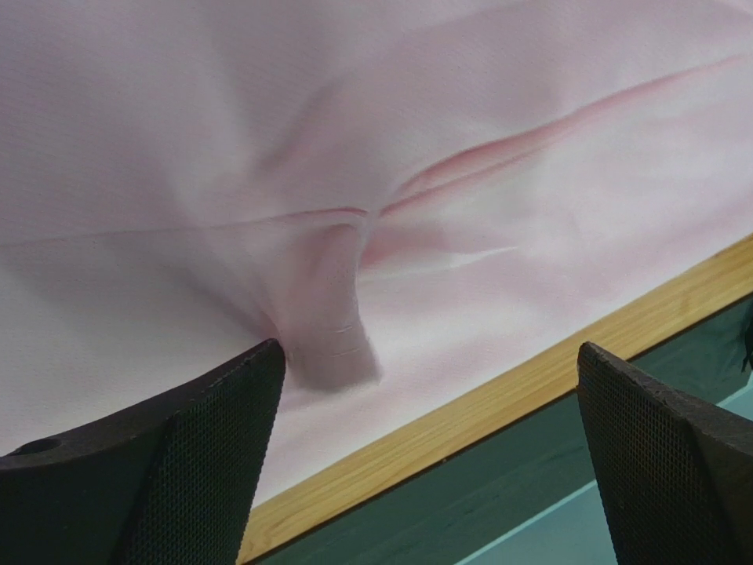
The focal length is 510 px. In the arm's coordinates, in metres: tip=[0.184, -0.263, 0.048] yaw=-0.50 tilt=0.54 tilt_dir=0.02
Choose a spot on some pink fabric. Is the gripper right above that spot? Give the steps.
Pink fabric: pixel (189, 151)
Going straight down, the gripper lands at: (375, 279)
Offset right in the picture ≈ -0.048 m
Offset up in the picture ≈ 0.055 m
Picture right, in the arm's axes = (cos(yaw), sin(yaw)) = (cos(-0.50), sin(-0.50)) = (0.878, -0.479)
Picture up, in the arm's axes = (-sin(yaw), cos(yaw)) = (0.479, 0.878)
Move = offset right × picture right + offset up × picture up = -0.048 × (0.878, -0.479) + 0.055 × (0.479, 0.878) = (-0.016, 0.071) m
Target = tip + move = (0.184, -0.263) + (-0.016, 0.071) = (0.168, -0.192) m
Distance to move = √((-0.016)² + 0.071²) = 0.073 m
Lined up (within 0.02 m)? 0.073 ≥ 0.02, so no
